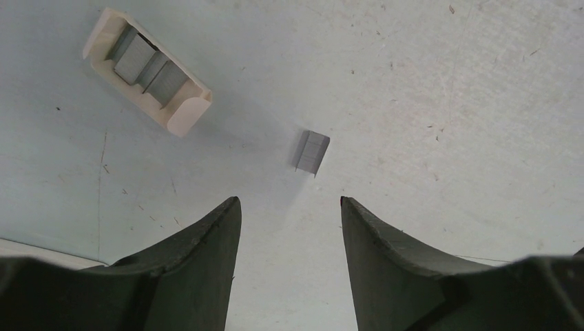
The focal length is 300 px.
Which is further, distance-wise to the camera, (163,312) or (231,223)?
(231,223)

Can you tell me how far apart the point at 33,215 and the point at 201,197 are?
14.1cm

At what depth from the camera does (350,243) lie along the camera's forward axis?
0.125m

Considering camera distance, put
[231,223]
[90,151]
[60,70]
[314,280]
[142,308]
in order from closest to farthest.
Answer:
[142,308] → [231,223] → [60,70] → [90,151] → [314,280]

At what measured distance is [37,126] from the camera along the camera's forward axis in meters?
0.191

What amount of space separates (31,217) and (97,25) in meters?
0.174

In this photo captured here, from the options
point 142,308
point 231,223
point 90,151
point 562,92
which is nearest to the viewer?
point 142,308

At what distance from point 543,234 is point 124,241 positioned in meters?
0.295

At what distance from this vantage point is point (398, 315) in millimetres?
69

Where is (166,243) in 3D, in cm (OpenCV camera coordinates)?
(-3.8, 2.3, 8.8)

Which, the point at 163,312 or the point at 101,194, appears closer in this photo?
the point at 163,312

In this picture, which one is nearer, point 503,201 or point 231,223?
point 231,223

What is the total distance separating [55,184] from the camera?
211mm

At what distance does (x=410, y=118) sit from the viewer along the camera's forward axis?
6.46 inches

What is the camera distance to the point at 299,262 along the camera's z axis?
0.723 ft

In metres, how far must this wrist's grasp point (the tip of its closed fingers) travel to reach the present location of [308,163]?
0.040

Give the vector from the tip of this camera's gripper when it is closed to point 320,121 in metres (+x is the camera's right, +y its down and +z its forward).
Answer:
(0.017, -0.043, 0.021)

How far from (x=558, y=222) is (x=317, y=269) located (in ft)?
0.520

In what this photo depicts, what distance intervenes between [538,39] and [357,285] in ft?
0.473

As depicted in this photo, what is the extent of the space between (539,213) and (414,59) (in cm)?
12.7

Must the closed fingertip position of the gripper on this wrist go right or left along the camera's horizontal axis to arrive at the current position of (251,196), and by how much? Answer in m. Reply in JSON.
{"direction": "left", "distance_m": 0.026}

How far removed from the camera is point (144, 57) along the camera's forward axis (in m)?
0.158

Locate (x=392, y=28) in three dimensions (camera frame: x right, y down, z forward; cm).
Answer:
(4.9, -6.8, 14.5)

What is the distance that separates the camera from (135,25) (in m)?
0.146

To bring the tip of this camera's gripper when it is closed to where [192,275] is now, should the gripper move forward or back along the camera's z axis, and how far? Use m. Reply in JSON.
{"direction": "back", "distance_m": 0.072}

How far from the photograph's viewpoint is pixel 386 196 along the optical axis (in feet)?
0.616

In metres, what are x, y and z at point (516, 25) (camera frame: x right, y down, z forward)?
(0.106, -0.067, 0.139)
